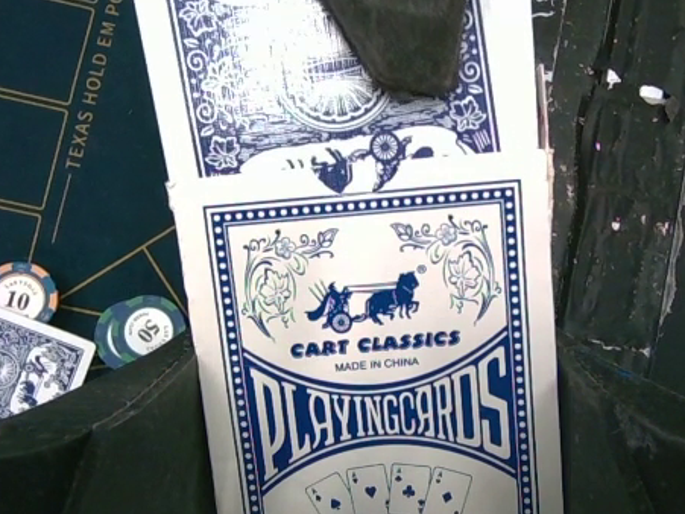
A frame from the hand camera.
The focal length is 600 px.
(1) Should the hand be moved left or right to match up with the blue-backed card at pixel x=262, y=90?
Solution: I'd say left.
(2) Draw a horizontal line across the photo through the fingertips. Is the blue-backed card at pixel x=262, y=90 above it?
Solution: Yes.
